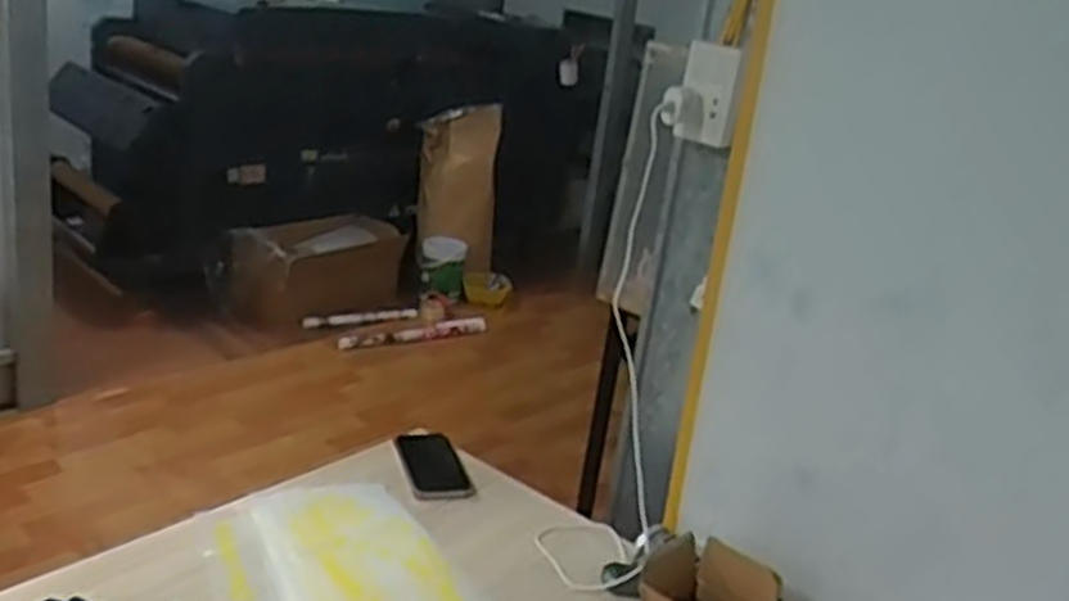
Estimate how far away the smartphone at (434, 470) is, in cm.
139.2
